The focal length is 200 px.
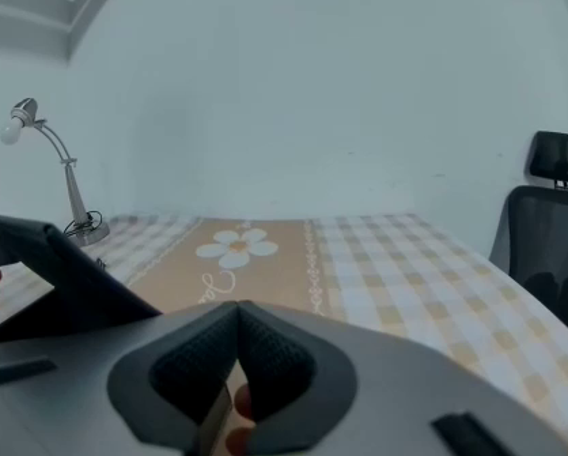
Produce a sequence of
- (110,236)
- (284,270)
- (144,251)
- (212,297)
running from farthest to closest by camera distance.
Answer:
1. (110,236)
2. (144,251)
3. (284,270)
4. (212,297)

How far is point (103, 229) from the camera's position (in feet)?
1.54

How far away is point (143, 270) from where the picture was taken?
0.34 metres

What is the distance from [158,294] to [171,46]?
671 millimetres

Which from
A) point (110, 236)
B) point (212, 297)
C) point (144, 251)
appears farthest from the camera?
point (110, 236)

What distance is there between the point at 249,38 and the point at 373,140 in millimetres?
436

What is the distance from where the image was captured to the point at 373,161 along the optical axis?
54.0 centimetres

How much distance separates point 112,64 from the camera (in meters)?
0.40

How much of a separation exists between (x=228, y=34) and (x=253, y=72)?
0.463 feet

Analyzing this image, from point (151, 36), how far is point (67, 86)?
468mm

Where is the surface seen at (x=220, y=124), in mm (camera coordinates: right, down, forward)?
(-168, -288, 502)

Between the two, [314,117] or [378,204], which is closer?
[314,117]

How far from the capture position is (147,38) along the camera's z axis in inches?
15.01

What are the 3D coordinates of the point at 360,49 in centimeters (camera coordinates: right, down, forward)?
(23.0, -45.4, 42.5)

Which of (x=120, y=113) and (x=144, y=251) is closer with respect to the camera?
(x=144, y=251)

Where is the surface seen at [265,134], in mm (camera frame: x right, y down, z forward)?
(-43, -251, 513)

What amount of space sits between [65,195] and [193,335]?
918mm

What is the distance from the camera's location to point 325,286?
0.32 meters

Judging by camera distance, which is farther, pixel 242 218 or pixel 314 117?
pixel 242 218

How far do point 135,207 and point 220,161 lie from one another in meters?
0.38

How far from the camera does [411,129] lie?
1.658 ft

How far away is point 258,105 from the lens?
0.48 metres

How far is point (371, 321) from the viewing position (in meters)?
0.26
